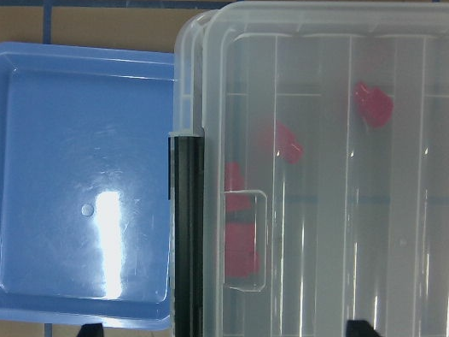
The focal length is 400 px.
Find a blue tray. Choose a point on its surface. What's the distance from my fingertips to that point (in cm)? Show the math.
Where the fingertips would meet: at (222, 330), depth ≈ 16.0 cm
Blue tray: at (68, 248), depth ≈ 50.4 cm
Ahead = object depth - fingertip depth = 50.4 - 16.0 = 34.4 cm
Right of the fingertips ≈ -16.9 cm
Down from the fingertips ≈ 1.9 cm
Distance = √(ahead² + right² + down²) = √(34.4² + (-16.9)² + 1.9²) = 38.4 cm
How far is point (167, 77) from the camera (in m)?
0.487
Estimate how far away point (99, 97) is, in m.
0.494
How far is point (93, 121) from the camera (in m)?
0.495
